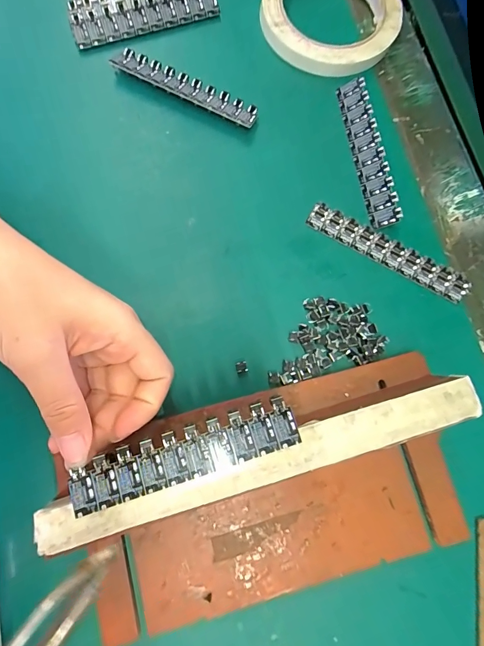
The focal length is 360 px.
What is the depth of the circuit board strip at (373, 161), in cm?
24.9
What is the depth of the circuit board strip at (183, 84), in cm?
25.5
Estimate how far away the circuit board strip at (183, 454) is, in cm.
17.0
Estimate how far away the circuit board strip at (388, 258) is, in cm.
23.8
